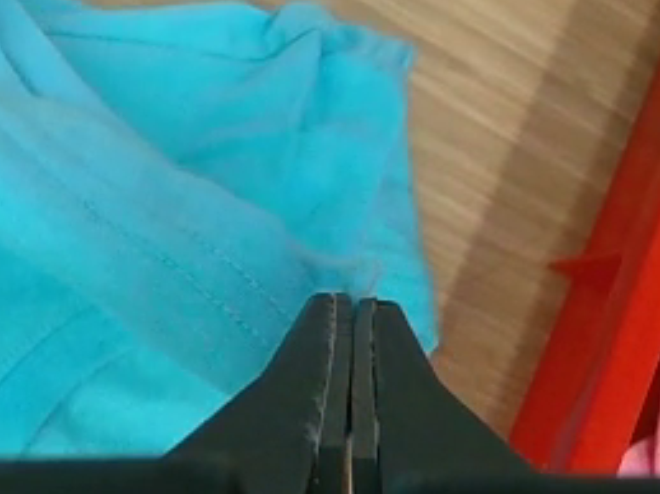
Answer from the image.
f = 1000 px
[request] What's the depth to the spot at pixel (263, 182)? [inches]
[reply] 11.5 in
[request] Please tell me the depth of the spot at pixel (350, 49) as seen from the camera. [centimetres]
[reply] 30.7 cm
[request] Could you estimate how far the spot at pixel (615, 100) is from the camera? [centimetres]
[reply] 34.1 cm
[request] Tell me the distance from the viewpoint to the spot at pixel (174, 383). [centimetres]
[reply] 28.0 cm
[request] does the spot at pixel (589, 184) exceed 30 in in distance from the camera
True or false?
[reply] false
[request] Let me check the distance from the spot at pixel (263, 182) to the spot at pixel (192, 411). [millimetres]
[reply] 68 mm
